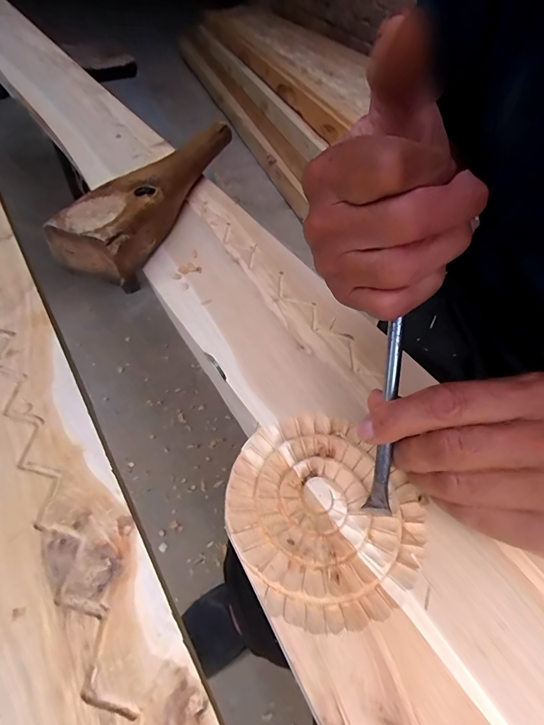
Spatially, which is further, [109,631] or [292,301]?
[292,301]

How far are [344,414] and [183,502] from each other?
65.0 cm

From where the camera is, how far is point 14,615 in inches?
7.49

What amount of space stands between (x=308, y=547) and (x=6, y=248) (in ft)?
1.213

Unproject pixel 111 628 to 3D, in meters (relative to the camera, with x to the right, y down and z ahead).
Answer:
(-0.078, 0.129, 0.189)

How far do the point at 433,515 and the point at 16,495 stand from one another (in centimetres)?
24.6

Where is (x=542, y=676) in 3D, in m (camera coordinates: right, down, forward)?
(0.133, 0.154, 0.192)

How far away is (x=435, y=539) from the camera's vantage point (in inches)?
8.82

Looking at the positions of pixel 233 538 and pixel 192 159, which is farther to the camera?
pixel 192 159

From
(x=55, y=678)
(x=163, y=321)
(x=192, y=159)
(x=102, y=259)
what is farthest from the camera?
(x=163, y=321)

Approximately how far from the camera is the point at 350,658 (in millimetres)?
191

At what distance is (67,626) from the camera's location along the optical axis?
189 millimetres

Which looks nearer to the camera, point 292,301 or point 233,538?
point 233,538

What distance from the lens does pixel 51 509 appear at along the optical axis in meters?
0.221

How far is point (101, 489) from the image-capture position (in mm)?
230

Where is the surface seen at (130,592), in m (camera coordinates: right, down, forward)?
(-0.071, 0.117, 0.197)

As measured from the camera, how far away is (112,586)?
0.652ft

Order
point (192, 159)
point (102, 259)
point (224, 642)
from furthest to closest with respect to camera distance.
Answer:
point (224, 642), point (192, 159), point (102, 259)

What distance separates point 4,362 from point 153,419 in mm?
662

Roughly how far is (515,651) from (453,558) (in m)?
0.047

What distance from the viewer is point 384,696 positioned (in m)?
0.184

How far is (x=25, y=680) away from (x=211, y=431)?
745mm

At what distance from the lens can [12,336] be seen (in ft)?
0.978
